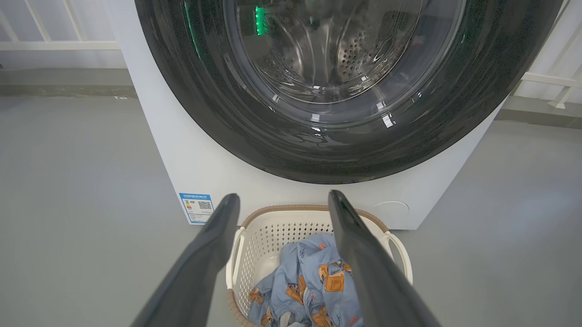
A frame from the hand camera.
Q1. What's the z-distance of the point at [317, 295] from the camera?
A1. It's roughly 37.7cm from the lens.

Q2. Please verify whether the lens is less than 60cm from the point at [339, 62].
A2. Yes

Q3. Estimate how far from the lens the point at [433, 177] is.
A3. Close to 44.4cm.

